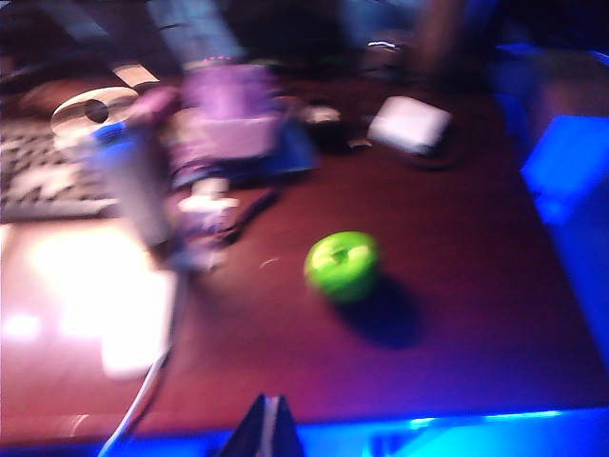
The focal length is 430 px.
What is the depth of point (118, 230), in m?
0.57
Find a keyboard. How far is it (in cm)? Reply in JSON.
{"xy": [49, 182], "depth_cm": 58.7}
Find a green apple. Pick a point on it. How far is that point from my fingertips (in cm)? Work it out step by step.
Where the fingertips would meet: at (270, 402), depth: about 9.5 cm
Green apple: at (343, 264), depth: about 47.2 cm
Ahead = object depth - fingertip depth = 47.2 - 9.5 = 37.7 cm
Right of the fingertips: about 4.4 cm
Down from the fingertips: about 0.0 cm
Total distance = sqrt(ahead^2 + right^2 + down^2) = sqrt(37.7^2 + 4.4^2 + 0.0^2) = 38.0 cm
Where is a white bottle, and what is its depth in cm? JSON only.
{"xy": [132, 186], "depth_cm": 46.8}
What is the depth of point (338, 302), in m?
0.49
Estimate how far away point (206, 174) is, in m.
0.61
